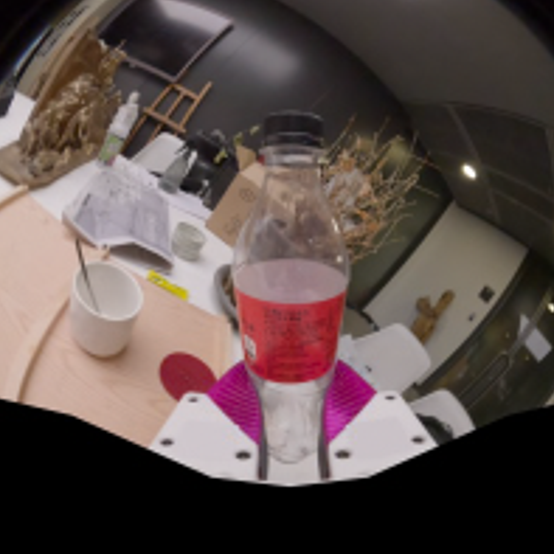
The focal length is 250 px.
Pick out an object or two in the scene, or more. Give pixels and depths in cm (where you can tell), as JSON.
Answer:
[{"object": "round wooden table", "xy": [46, 316]}, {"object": "clear plastic bottle", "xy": [291, 274]}, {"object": "white cup", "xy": [105, 307], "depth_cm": 26.5}]

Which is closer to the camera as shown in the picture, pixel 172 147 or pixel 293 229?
pixel 293 229

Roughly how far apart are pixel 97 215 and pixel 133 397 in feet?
1.291

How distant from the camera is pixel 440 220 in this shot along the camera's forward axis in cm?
343.4

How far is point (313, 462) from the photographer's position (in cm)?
29.4

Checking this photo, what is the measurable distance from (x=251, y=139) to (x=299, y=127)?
238.2 centimetres

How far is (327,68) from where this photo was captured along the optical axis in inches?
70.95

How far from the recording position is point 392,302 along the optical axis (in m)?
3.710

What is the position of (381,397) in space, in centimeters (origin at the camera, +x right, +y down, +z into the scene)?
(4.5, 5.4, 9.1)

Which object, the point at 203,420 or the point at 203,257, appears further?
the point at 203,257

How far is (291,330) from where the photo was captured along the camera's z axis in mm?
92

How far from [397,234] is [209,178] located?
9.348 feet

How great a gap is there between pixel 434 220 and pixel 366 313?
1.990m

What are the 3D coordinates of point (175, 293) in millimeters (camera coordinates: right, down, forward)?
(-187, 33, 427)

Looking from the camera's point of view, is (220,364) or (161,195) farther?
(161,195)

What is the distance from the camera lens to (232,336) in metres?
0.451

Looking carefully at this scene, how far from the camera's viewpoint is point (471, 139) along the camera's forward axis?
1.566m

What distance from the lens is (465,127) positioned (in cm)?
149.7
